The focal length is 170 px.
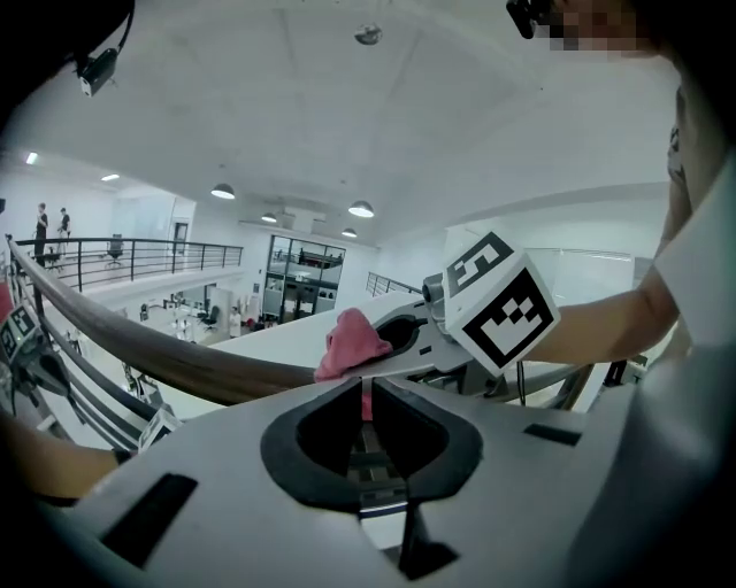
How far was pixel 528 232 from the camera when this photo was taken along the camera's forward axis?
2.817 metres

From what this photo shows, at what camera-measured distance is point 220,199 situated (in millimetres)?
4370

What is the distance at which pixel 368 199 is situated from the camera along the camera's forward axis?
18.121 ft

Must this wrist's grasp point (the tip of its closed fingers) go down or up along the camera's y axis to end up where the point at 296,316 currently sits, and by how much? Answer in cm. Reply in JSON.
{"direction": "down", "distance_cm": 113.1}

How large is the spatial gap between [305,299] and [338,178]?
566.0 centimetres

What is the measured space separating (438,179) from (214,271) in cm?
739.2

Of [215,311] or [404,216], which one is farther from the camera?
[215,311]

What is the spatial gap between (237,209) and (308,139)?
4748 mm

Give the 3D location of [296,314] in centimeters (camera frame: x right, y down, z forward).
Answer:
(-368.7, 106.8, 815.0)

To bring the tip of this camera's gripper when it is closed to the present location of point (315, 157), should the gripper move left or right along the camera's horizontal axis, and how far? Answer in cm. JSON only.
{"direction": "left", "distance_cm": 137.6}

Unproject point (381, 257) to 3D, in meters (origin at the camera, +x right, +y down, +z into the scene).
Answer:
(0.430, -1.491, 7.378)

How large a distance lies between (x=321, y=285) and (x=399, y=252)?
14.707 ft

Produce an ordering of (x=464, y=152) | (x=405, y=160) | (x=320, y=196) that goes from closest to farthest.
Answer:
(x=464, y=152), (x=405, y=160), (x=320, y=196)

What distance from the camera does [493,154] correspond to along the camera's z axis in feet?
5.221

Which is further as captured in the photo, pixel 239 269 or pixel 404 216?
pixel 239 269

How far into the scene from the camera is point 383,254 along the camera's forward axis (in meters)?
7.138

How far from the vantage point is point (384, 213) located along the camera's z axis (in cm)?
626.6

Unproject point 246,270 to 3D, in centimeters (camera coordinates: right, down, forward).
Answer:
(-575.8, -102.2, 704.7)

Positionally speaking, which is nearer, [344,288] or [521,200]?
[521,200]

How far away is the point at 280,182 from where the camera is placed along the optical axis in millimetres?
4782

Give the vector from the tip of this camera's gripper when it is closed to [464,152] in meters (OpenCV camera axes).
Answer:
(1.495, -2.335, 2.060)

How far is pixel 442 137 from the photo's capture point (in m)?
2.345

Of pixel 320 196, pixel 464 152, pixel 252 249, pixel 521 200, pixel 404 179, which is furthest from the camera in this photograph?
pixel 252 249

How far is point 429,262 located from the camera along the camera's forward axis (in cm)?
354.6

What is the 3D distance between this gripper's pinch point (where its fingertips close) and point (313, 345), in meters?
1.938

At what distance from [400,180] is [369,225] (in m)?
3.256

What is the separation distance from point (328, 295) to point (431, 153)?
23.195 feet
